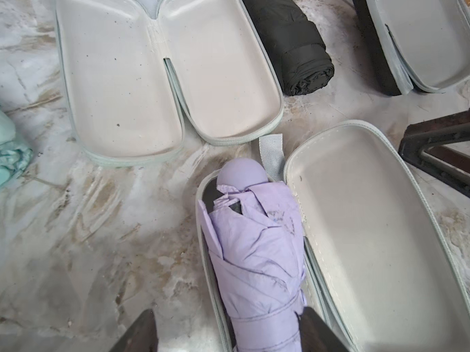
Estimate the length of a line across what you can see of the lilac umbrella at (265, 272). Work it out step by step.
Real size ≈ 5.9 cm
Endpoints: (218, 285), (303, 263)
Size in the image = √((303 − 218)² + (285 − 263)²) = 88 px
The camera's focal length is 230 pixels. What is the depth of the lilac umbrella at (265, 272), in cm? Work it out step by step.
Depth = focal length × real size ÷ size in the image = 230 × 5.9 ÷ 88 = 15.4 cm
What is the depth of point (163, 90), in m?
0.219
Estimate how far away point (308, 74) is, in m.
0.230
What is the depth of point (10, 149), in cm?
15.8
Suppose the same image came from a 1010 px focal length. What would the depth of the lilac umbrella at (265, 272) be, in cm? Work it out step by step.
Depth = focal length × real size ÷ size in the image = 1010 × 5.9 ÷ 88 = 67.7 cm
